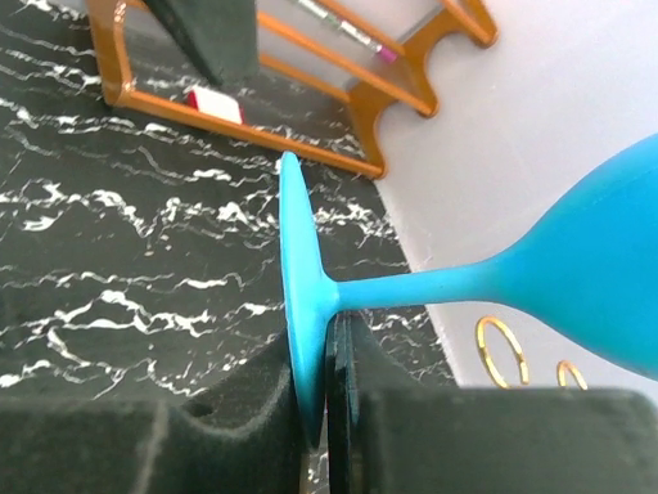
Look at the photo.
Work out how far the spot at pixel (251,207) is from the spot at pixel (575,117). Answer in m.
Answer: About 0.476 meters apart.
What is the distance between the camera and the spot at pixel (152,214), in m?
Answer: Depth: 0.542 meters.
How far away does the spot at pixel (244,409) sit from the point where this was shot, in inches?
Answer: It's roughly 3.0 inches from the lens.
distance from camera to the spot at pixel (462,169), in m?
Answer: Depth: 0.825 meters.
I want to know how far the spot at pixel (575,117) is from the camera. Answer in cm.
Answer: 71.0 centimeters or so.
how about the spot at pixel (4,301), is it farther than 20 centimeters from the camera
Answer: yes
